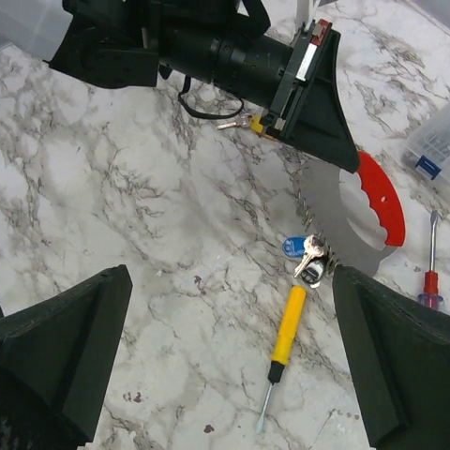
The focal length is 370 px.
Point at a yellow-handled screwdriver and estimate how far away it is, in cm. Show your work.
Location: (292, 316)
Opposite edges: (259, 432), (299, 286)
Size in the image = √((299 − 259)² + (432 − 286)²) = 151 px
Actual size ≈ 14.8 cm
Distance from the camera = focal length × actual size ÷ size in the image = 370 × 14.8 ÷ 151 = 36.3 cm
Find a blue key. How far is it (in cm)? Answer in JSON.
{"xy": [293, 244], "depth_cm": 41.8}
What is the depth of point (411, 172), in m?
0.451
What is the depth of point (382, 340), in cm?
9.7
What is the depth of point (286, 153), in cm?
47.4
